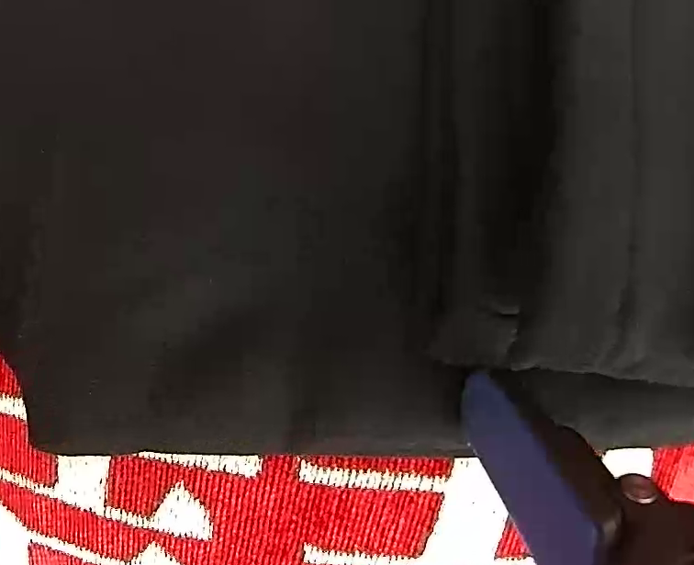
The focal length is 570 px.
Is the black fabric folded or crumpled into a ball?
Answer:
folded
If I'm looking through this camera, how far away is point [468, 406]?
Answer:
The depth is 11.5 centimetres.
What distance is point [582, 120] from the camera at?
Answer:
It's about 8.9 centimetres away.
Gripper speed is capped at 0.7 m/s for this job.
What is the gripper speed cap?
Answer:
The gripper speed is capped at 0.7 m/s.
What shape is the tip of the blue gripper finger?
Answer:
rounded and narrow
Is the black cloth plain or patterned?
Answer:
plain
